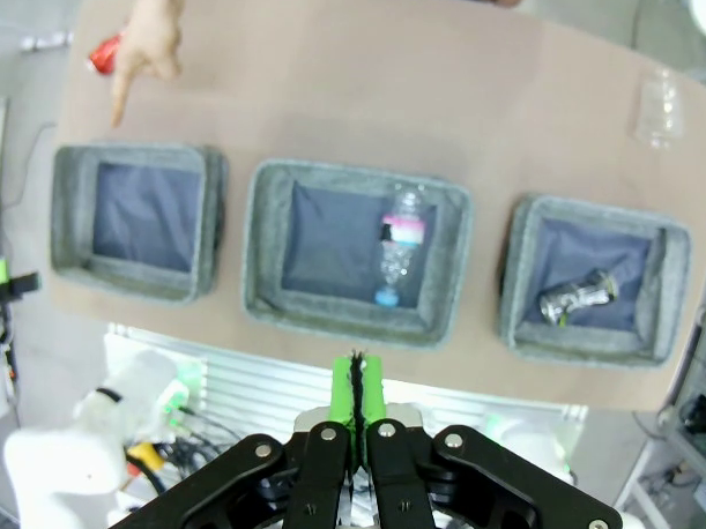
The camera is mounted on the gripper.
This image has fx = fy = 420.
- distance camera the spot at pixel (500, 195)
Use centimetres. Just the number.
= 57.9
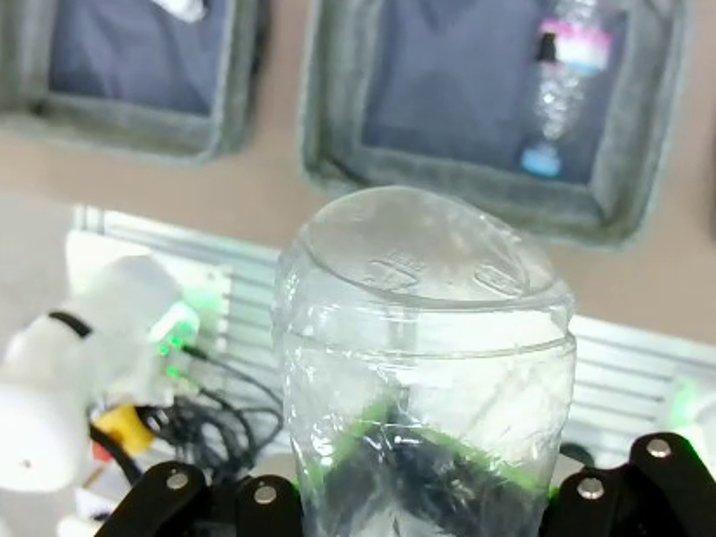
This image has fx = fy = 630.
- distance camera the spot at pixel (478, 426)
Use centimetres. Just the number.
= 12.0
